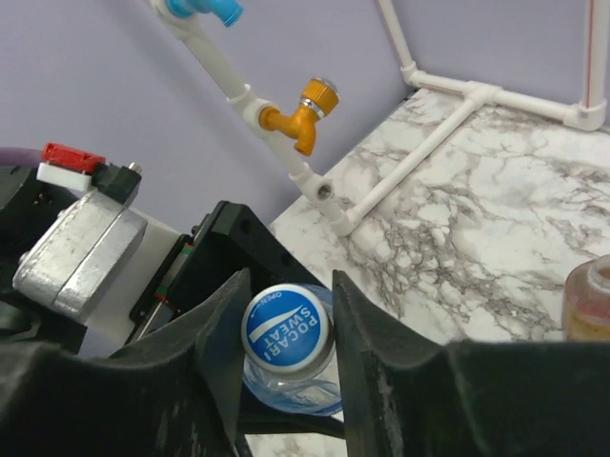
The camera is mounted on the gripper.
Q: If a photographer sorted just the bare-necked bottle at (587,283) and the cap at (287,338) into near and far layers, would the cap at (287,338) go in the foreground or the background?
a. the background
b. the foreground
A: b
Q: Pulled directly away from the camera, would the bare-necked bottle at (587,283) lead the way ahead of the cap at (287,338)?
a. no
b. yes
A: b
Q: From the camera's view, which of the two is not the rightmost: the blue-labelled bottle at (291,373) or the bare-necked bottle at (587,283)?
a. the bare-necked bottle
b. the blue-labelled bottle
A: b
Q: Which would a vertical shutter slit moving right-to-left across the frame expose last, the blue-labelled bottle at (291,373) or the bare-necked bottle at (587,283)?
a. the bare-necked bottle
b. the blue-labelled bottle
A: b
